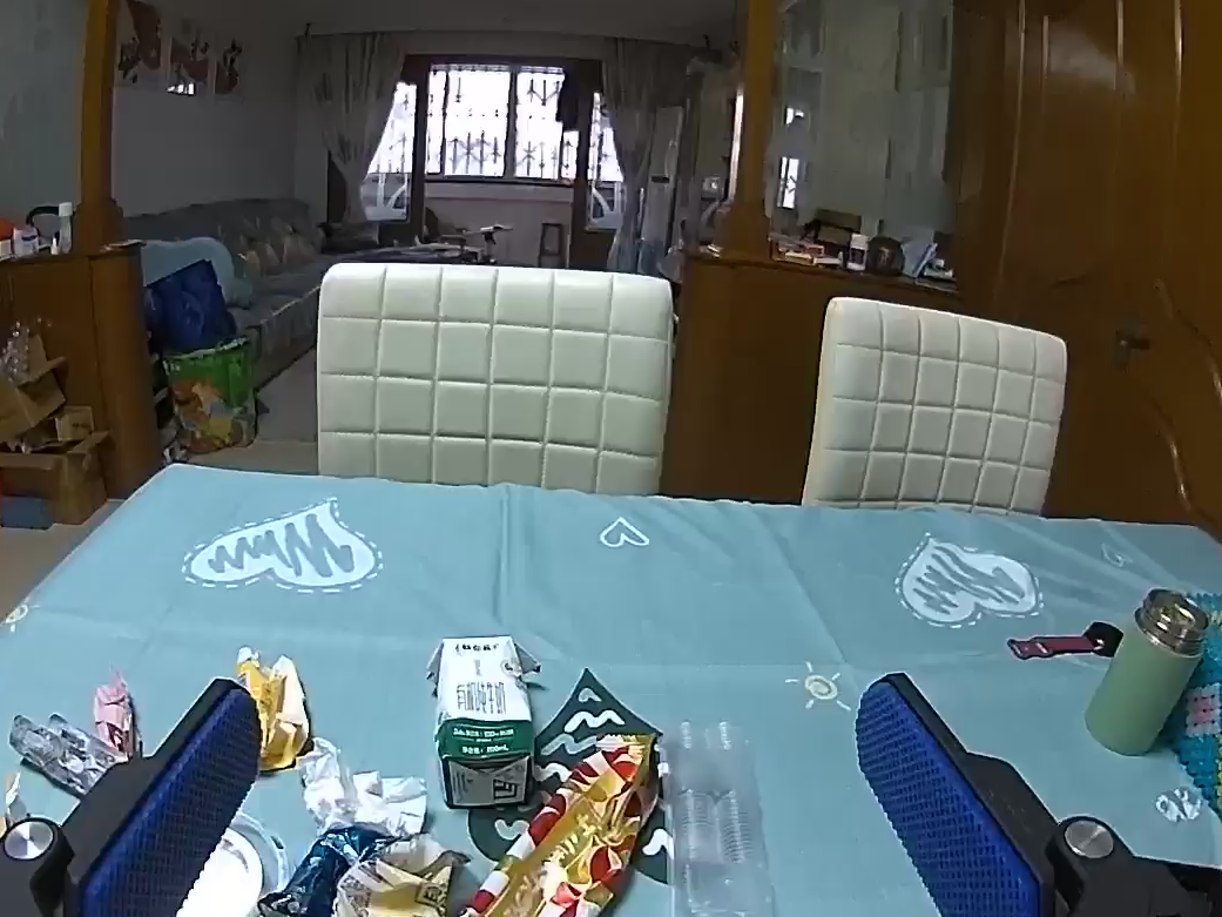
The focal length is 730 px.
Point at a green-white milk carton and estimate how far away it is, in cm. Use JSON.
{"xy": [485, 725], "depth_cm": 35.4}
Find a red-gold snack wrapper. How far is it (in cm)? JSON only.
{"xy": [537, 905], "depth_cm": 28.0}
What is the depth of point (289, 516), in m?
0.62
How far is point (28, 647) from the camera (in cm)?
40.6
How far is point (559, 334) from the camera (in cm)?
76.0
